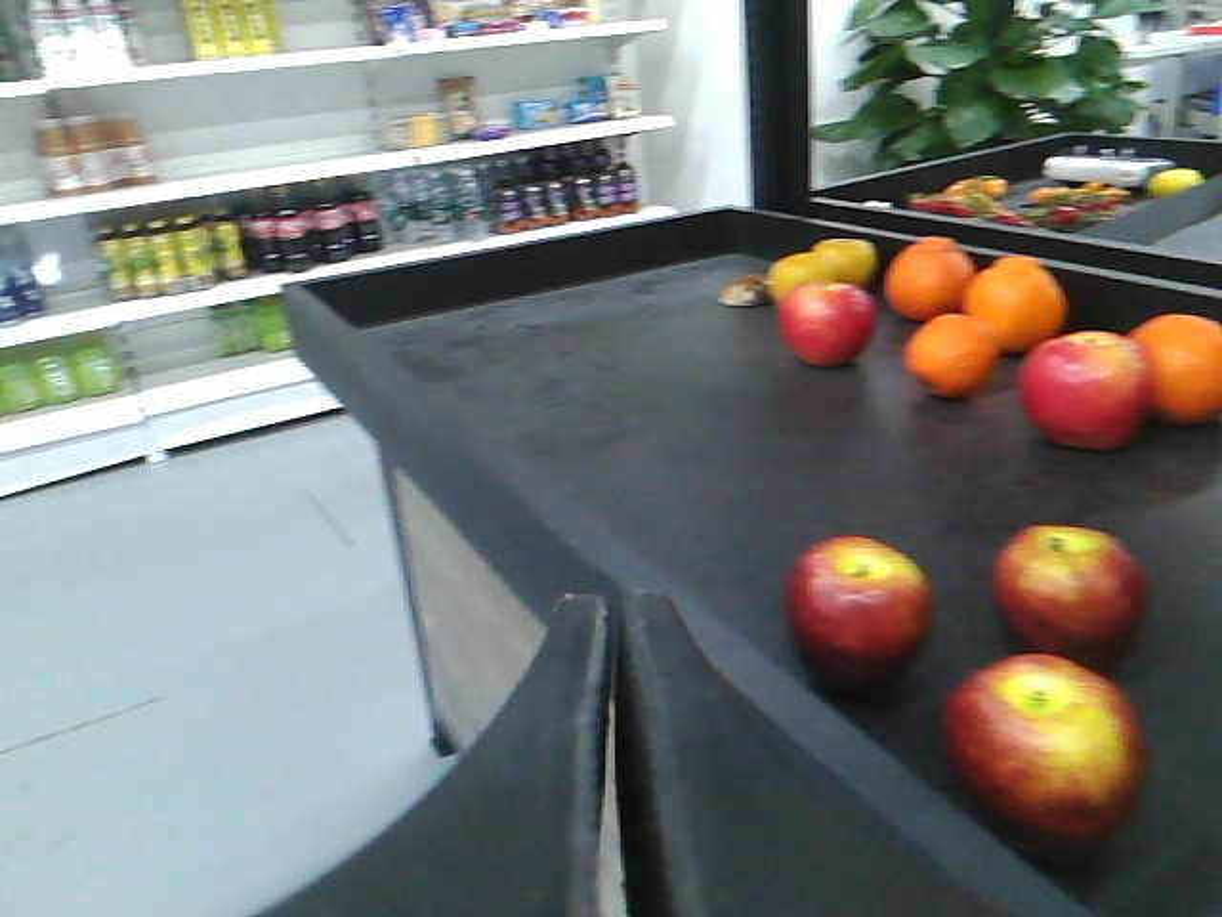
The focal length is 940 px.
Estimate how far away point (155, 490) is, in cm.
252.3
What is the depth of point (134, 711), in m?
1.666
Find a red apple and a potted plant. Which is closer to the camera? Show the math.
Red apple: pixel (1083, 383), depth ≈ 74.6 cm
Potted plant: pixel (957, 75), depth ≈ 261.8 cm
Compare the depths: 74.6 < 261.8
Closer to the camera: red apple
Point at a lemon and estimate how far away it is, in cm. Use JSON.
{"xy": [1173, 180], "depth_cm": 152.7}
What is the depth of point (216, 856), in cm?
134.7
